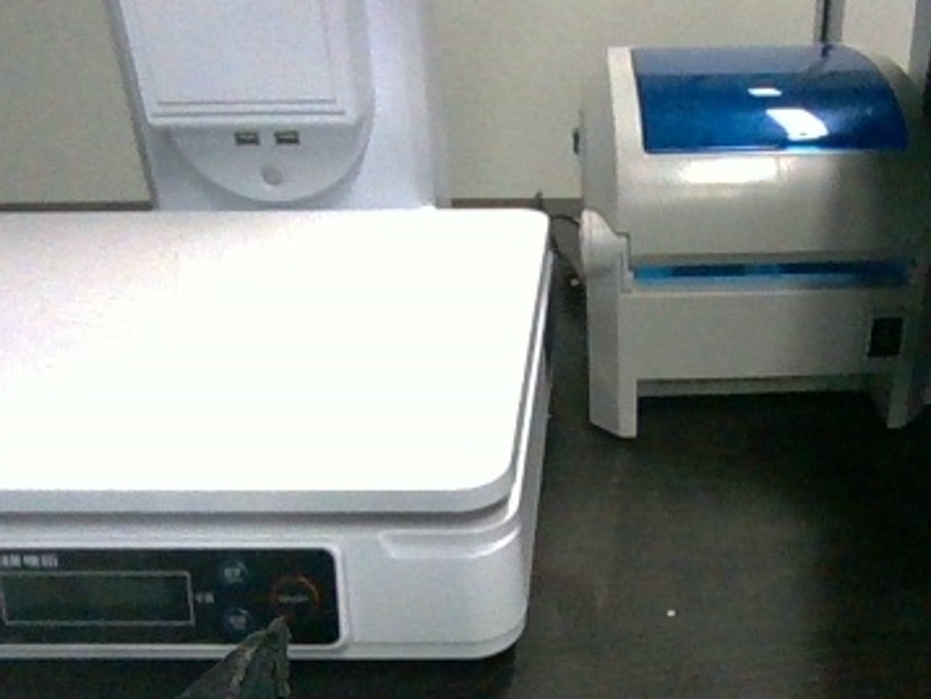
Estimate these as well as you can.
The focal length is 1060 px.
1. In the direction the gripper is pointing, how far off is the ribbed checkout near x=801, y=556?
0.291m
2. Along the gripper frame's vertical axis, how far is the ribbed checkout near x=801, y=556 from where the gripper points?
down by 0.209m
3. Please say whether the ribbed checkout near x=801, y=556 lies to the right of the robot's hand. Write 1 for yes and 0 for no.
1
